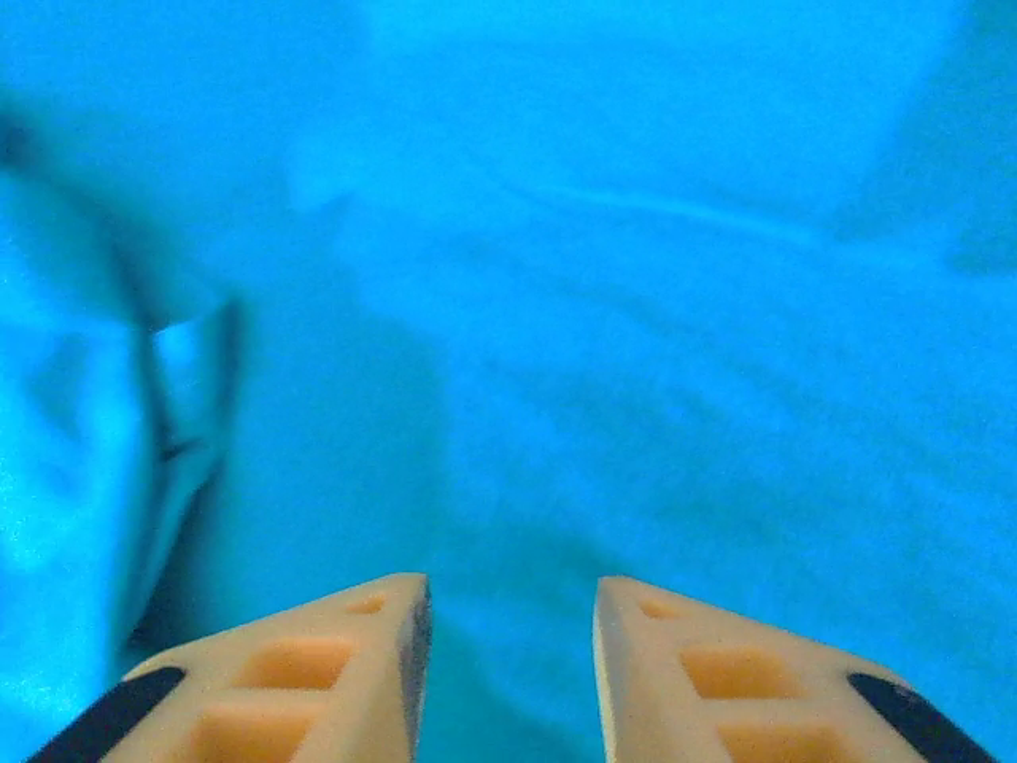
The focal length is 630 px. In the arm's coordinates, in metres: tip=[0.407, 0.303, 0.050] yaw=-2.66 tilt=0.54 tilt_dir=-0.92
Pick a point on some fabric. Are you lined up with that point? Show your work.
Fabric: at (636, 318)
Going straight down, the gripper lands at: (529, 559)
Offset right in the picture ≈ 0.021 m
Offset up in the picture ≈ 0.047 m
Picture right, in the arm's axes = (cos(yaw), sin(yaw)) = (cos(-2.66), sin(-2.66)) = (-0.886, -0.463)
Picture up, in the arm's axes = (-sin(yaw), cos(yaw)) = (0.463, -0.886)
Move = offset right × picture right + offset up × picture up = 0.021 × (-0.886, -0.463) + 0.047 × (0.463, -0.886) = (0.003, -0.051) m
Target = tip + move = (0.407, 0.303) + (0.003, -0.051) = (0.410, 0.252) m
Distance to move = √(0.003² + (-0.051)²) = 0.051 m
Lined up (within 0.02 m)? 0.051 ≥ 0.02, so no
